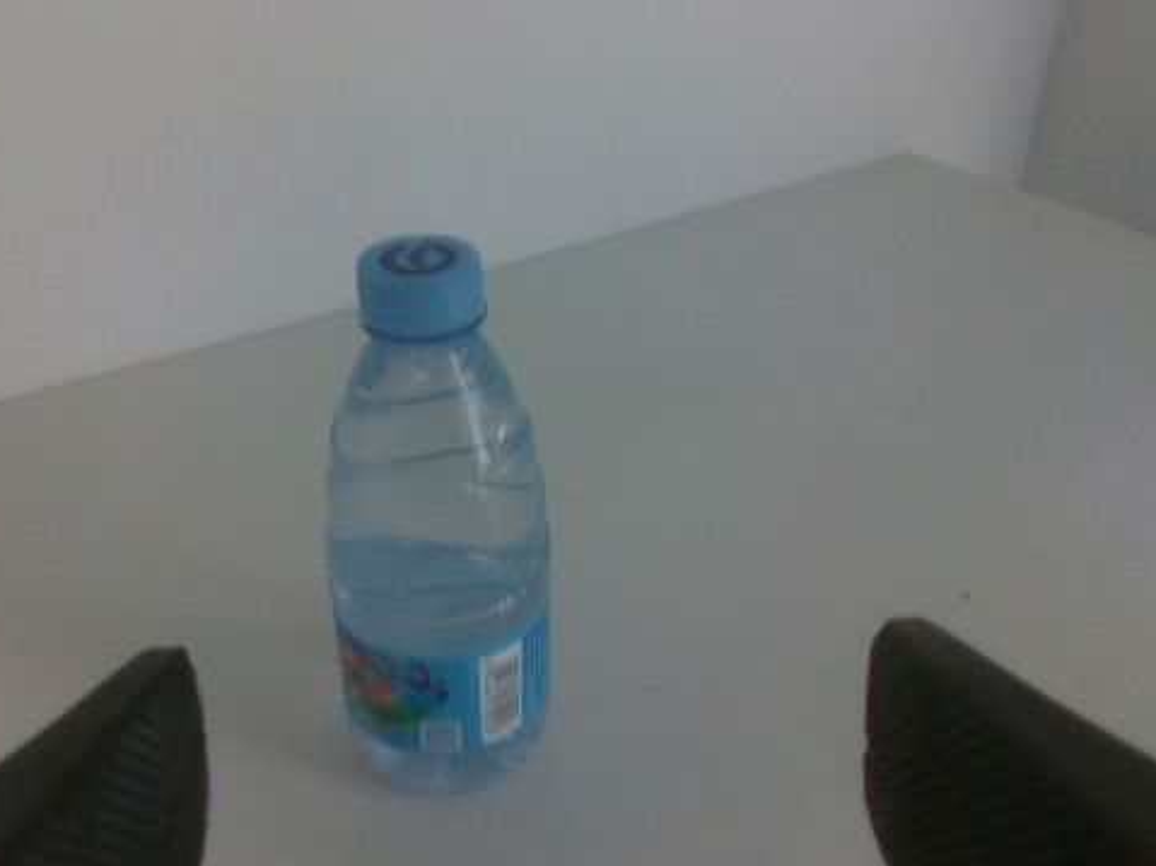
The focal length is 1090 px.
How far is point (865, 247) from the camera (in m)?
0.71
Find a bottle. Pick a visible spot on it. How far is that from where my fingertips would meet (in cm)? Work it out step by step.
Where the fingertips would meet: at (542, 719), depth ≈ 11.9 cm
Bottle: at (471, 652), depth ≈ 31.1 cm
Ahead = object depth − fingertip depth = 31.1 − 11.9 = 19.2 cm
Right of the fingertips ≈ -1.4 cm
Down from the fingertips ≈ 3.1 cm
Straight-line distance = √(ahead² + right² + down²) = √(19.2² + (-1.4)² + 3.1²) = 19.5 cm
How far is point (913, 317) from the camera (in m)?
0.62
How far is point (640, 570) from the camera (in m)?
0.43
